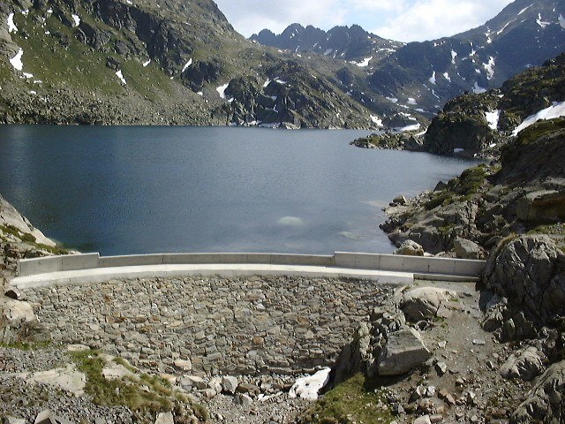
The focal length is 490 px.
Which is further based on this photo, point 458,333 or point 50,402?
point 458,333

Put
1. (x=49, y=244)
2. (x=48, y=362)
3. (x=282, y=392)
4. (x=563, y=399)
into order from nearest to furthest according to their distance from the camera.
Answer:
1. (x=563, y=399)
2. (x=48, y=362)
3. (x=282, y=392)
4. (x=49, y=244)

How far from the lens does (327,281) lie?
25516 mm

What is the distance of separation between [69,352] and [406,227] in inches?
1669

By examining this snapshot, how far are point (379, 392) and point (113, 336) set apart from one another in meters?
12.3

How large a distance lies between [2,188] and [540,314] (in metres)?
69.5

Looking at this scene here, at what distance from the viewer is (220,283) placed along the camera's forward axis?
993 inches

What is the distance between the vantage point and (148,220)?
59656 millimetres

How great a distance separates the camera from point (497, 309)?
22.6 meters

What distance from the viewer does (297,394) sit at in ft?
73.2

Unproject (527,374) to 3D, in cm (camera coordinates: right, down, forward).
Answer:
(946, 629, 1886)

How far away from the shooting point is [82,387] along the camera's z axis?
1780 cm

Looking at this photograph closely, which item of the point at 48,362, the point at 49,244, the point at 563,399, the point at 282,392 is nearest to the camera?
the point at 563,399

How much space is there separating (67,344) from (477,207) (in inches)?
1620

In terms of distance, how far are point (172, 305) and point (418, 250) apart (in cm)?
1633

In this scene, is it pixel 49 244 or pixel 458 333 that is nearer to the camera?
pixel 458 333

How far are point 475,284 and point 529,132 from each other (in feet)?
123

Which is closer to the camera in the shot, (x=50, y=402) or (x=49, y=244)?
(x=50, y=402)

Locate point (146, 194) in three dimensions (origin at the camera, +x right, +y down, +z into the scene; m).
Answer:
(-20.47, -2.60, 73.81)

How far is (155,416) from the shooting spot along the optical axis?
17.8m

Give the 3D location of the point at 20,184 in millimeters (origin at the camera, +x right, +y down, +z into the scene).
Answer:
(-38903, -4133, 72625)

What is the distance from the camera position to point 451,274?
86.4ft

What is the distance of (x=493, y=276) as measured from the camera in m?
24.4
